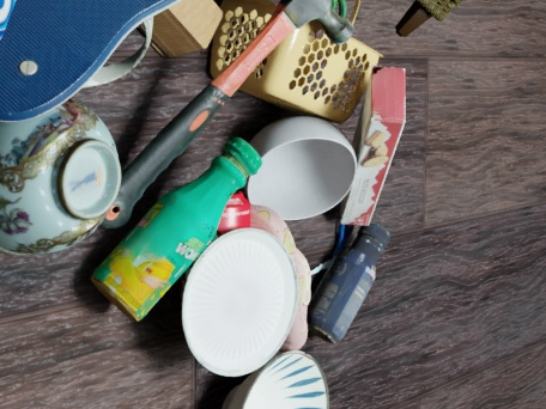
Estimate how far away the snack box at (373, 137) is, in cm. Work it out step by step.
Opposite edges: (392, 66), (362, 226)
True size ≈ 19.4 cm
Apparent size = sqrt((392 - 362)^2 + (226 - 66)^2) = 163 px
Focal length ≈ 1100 px
Distance = focal length * true size / apparent size = 1100 * 19.4 / 163 = 130.9 cm
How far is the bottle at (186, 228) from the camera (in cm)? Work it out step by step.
Opposite edges: (251, 146), (111, 302)
True size ≈ 21.4 cm
Apparent size = sqrt((251 - 111)^2 + (302 - 146)^2) = 210 px
Distance = focal length * true size / apparent size = 1100 * 21.4 / 210 = 112.1 cm
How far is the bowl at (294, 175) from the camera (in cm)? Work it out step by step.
Opposite edges: (250, 178), (354, 178)
True size ≈ 12.0 cm
Apparent size = 354 - 250 = 104 px
Distance = focal length * true size / apparent size = 1100 * 12.0 / 104 = 126.9 cm
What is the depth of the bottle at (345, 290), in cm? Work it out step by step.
Opposite edges: (378, 225), (319, 334)
True size ≈ 15.8 cm
Apparent size = sqrt((378 - 319)^2 + (334 - 225)^2) = 124 px
Distance = focal length * true size / apparent size = 1100 * 15.8 / 124 = 140.2 cm
